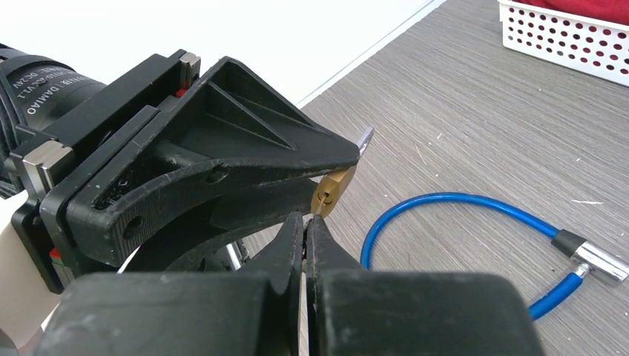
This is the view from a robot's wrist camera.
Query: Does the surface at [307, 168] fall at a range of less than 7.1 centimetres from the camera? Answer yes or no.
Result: no
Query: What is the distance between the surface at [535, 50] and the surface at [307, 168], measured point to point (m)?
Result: roughly 0.487 metres
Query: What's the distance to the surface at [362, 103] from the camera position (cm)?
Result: Roughly 56.3 centimetres.
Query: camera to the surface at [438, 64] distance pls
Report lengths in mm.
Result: Roughly 540 millimetres.
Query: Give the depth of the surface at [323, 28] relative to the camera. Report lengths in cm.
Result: Its depth is about 64.7 centimetres.
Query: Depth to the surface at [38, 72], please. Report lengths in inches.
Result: The surface at [38, 72] sits about 4.5 inches away.
